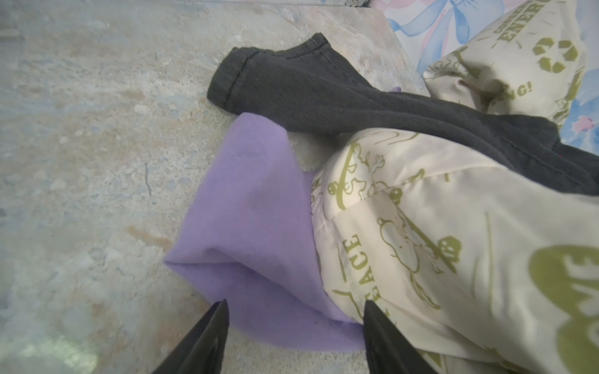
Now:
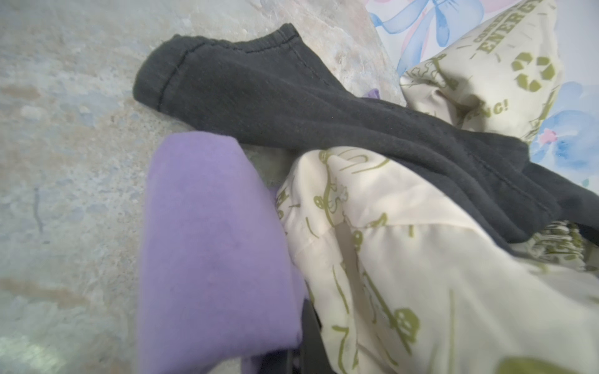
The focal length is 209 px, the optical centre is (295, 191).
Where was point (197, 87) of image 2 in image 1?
[255, 85]
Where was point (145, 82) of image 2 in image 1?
[218, 83]
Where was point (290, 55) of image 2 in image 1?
[321, 59]
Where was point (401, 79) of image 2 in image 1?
[425, 74]
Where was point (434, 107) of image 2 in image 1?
[458, 96]
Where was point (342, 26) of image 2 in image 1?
[363, 33]
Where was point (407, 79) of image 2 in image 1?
[430, 73]
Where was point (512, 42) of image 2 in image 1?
[532, 30]
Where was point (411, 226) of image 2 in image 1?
[446, 174]
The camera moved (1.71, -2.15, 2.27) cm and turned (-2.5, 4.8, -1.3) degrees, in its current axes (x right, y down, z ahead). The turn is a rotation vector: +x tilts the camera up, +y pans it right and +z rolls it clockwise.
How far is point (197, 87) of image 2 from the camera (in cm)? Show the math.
Same point in image 1: (255, 85)
Lens distortion: small, but non-square pixels can throw off triangulation
Depth by eye ≈ 12.1 cm
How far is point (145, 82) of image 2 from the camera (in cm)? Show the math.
Same point in image 1: (218, 83)
Lens distortion: small, but non-square pixels can throw off triangulation
Depth by eye ≈ 11.0 cm
